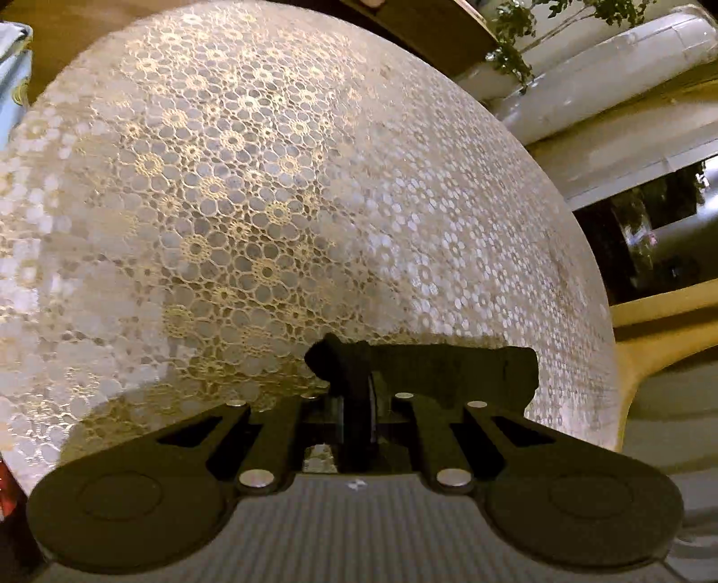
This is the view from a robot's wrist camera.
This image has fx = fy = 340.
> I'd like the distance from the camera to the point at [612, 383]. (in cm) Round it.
Roughly 70 cm.
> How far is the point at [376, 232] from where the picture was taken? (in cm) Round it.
Roughly 27 cm.
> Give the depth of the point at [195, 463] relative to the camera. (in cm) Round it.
Roughly 6 cm.
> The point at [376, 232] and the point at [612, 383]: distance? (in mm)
Roughly 875 mm.
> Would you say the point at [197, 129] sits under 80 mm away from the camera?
Nope.
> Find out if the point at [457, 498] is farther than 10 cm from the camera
Nope.
